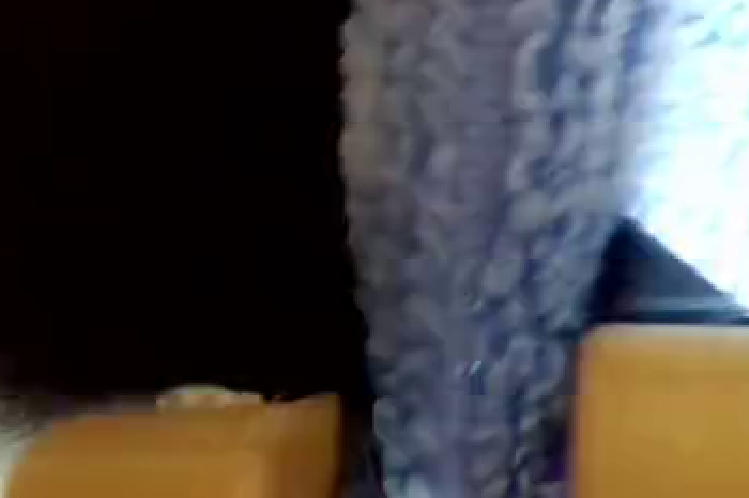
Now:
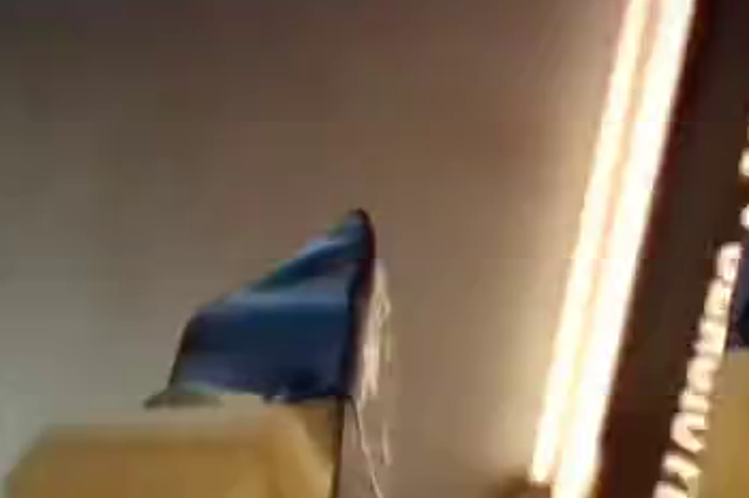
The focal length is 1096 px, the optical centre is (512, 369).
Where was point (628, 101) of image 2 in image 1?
out of view
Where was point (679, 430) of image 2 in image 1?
out of view
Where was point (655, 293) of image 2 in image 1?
out of view
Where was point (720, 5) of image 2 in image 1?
out of view
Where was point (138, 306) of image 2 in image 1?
out of view
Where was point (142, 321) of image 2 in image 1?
out of view
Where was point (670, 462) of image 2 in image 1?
out of view
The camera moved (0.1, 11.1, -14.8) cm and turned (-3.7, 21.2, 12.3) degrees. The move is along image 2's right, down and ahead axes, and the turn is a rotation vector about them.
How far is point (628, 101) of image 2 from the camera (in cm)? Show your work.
In image 1: out of view, so can't triangulate
Depth by eye ≈ 50.4 cm
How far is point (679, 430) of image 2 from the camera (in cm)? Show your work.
In image 1: out of view, so can't triangulate
Depth by eye ≈ 65.3 cm
